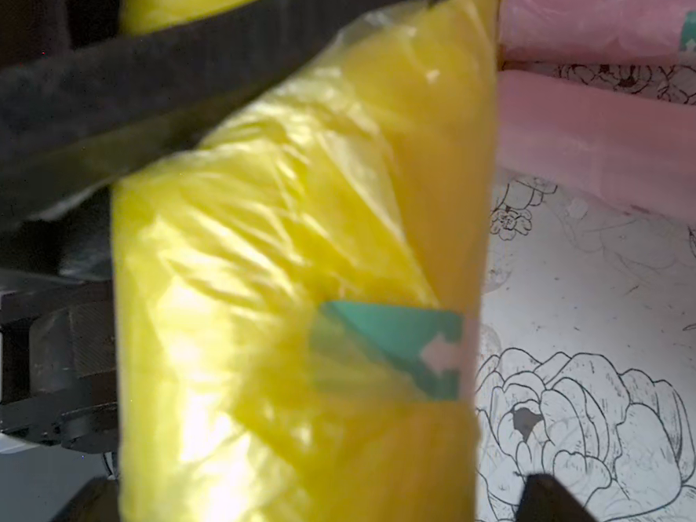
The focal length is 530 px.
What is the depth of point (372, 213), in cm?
7.0
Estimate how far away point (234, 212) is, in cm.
7.1
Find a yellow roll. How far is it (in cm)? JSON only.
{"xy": [296, 251], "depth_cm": 7.0}
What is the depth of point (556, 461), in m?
0.275
